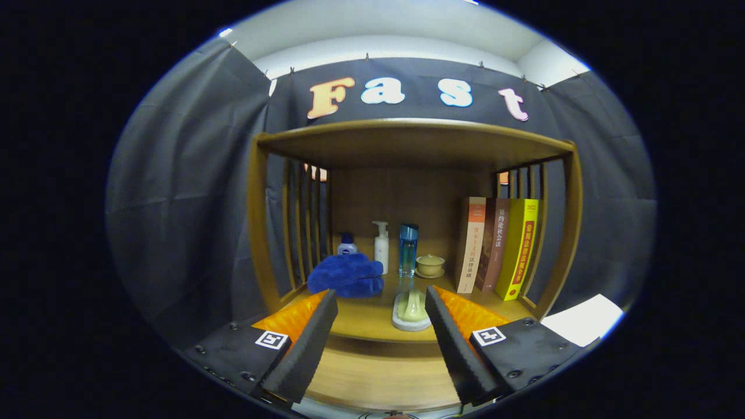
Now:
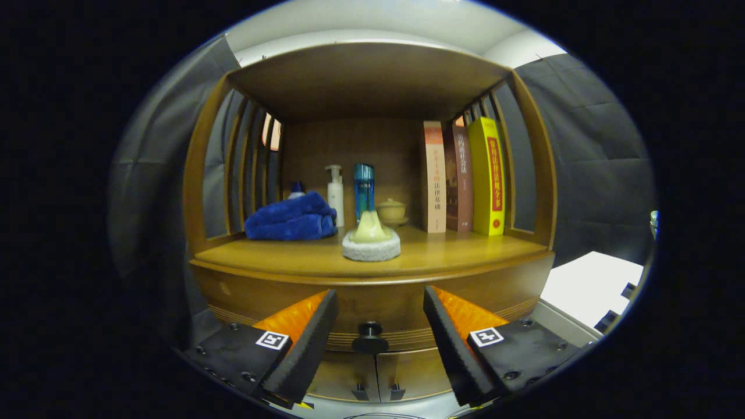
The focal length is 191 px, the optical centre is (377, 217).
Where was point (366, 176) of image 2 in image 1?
[411, 236]
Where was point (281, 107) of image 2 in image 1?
[327, 161]
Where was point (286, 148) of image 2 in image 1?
[333, 194]
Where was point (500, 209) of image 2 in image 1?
[519, 282]
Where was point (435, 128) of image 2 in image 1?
[479, 205]
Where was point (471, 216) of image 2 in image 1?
[495, 282]
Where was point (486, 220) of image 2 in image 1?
[505, 289]
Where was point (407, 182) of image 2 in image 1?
[447, 236]
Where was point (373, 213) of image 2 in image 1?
[417, 297]
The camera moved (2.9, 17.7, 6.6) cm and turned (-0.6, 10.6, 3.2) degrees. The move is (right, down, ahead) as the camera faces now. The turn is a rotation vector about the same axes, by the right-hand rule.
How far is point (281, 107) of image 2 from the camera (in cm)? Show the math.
Match in image 1: (327, 161)
Lens distortion: too large to triangulate
Depth by eye ~ 38.9 cm
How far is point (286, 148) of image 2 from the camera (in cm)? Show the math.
Match in image 1: (333, 194)
Lens distortion: too large to triangulate
Depth by eye ~ 53.1 cm
